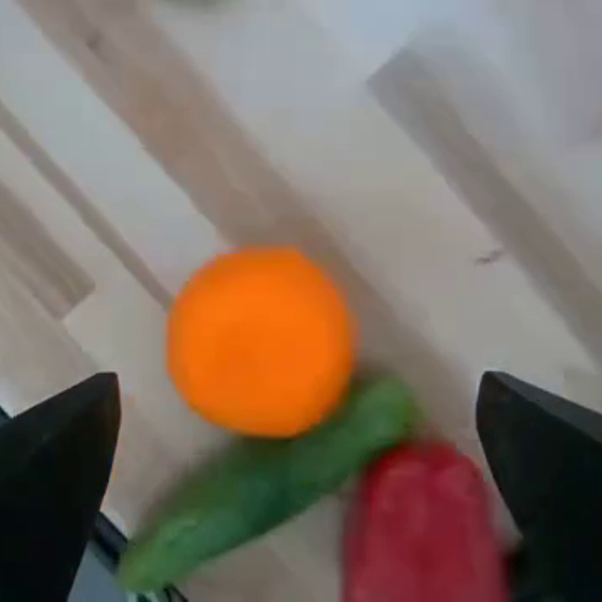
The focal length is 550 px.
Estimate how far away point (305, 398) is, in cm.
19.7
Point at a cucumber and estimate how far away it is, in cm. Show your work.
Location: (260, 479)
Opposite edges: (120, 562), (410, 392)
Size in pixels = √((410 - 120)² + (562 - 392)²) = 336 px
Physical size ≈ 15.6 cm
Distance = focal length · physical size / size in pixels = 550 · 15.6 / 336 = 25.5 cm
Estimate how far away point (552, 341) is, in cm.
23.7
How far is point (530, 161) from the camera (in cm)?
22.4
